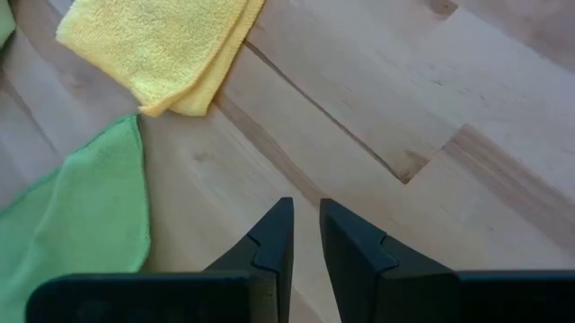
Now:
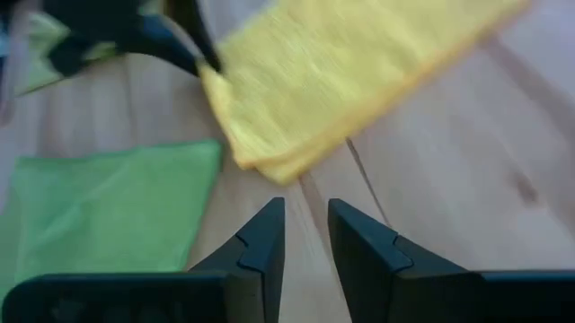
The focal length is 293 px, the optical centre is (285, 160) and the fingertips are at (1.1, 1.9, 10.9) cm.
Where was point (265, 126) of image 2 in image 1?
[162, 64]
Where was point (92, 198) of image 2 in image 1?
[42, 230]
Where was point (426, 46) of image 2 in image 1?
out of view
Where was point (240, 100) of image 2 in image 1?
[130, 52]
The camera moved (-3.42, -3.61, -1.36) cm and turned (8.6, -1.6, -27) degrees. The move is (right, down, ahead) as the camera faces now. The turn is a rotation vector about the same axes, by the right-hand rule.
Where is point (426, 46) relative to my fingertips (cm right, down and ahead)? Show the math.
Match in image 1: out of view, so can't triangulate
Depth by eye ≈ 22.6 cm
Right of the camera ≈ 11.0 cm
Down from the camera ≈ -9.0 cm
From the fingertips = (right, down, depth) - fingertips = (11.0, -9.0, 22.6) - (1.1, 1.9, 10.9) = (9.9, -10.9, 11.7) cm
Would the fingertips close on that exact spot? no
